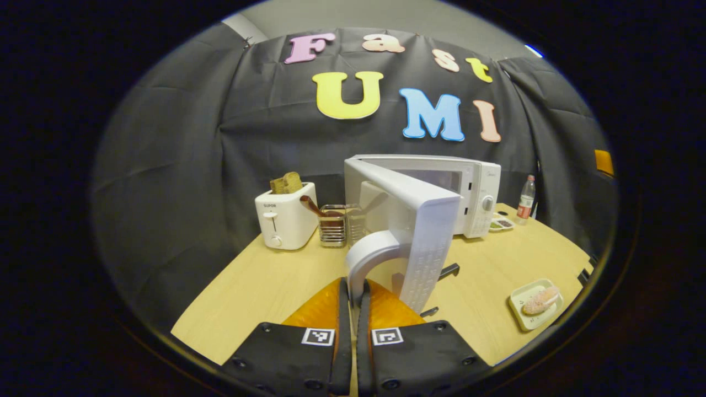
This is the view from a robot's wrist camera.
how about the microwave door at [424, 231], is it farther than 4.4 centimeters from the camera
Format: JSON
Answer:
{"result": true}
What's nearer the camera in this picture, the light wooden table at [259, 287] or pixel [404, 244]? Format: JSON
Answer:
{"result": "pixel [404, 244]"}
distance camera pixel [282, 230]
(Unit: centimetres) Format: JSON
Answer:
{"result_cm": 44.3}
